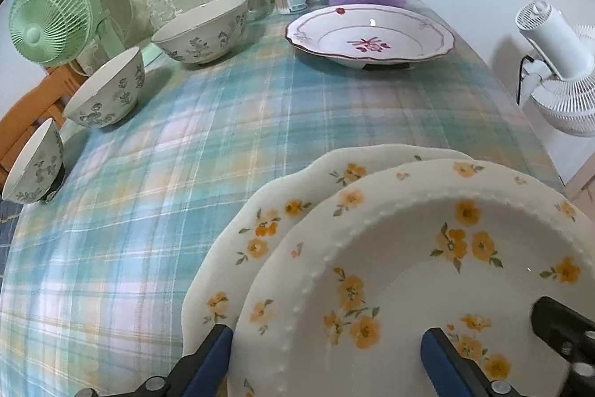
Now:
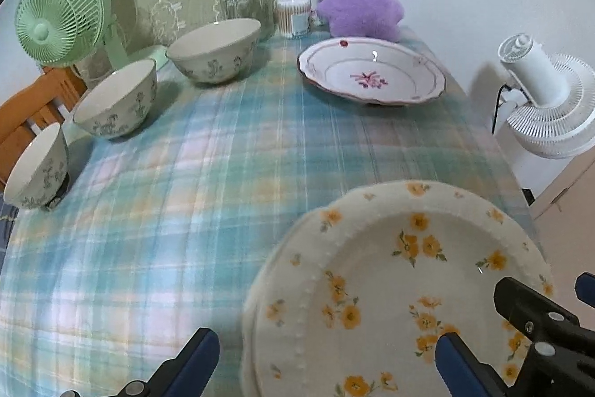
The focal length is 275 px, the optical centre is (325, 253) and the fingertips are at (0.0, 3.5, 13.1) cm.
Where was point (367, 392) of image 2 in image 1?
out of view
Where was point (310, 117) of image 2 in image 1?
[299, 85]
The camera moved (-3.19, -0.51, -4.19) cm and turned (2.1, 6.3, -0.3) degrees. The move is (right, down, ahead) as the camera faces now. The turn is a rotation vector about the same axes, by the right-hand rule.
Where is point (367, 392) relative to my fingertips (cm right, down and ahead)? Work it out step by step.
Same point in image 1: out of view, so can't triangulate
Depth by eye ≈ 15.5 cm
Right of the camera ≈ 2.6 cm
Down from the camera ≈ 8.7 cm
From the fingertips = (right, down, depth) - fingertips = (2.6, 8.7, 15.5) - (0.0, 3.5, 13.1) = (2.6, 5.2, 2.4) cm
Is that point where the fingertips would close? no
